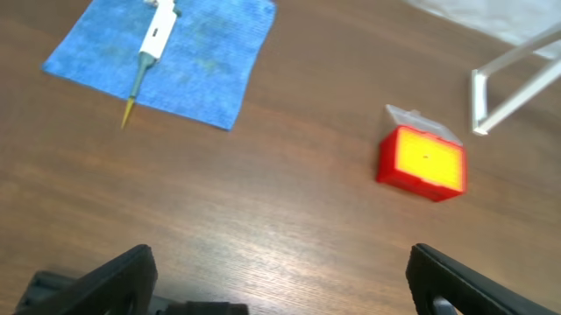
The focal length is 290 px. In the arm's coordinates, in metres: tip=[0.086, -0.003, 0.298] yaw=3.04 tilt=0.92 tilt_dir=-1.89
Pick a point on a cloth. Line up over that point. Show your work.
Cloth: pixel (195, 81)
Going straight down, the gripper lands at: (221, 277)
Offset right in the picture: about -0.077 m
Offset up in the picture: about 0.296 m
Picture right, in the arm's axes = (cos(yaw), sin(yaw)) = (cos(3.04), sin(3.04)) = (-0.995, 0.101)
Picture up, in the arm's axes = (-sin(yaw), cos(yaw)) = (-0.101, -0.995)
Move = offset right * picture right + offset up * picture up = -0.077 * (-0.995, 0.101) + 0.296 * (-0.101, -0.995) = (0.047, -0.302) m
Target = tip + move = (0.086, -0.003) + (0.047, -0.302) = (0.133, -0.305) m
Length of the move = sqrt(0.047^2 + (-0.302)^2) = 0.306 m
Lined up to begin with (within 0.02 m)? 0.306 >= 0.02, so no
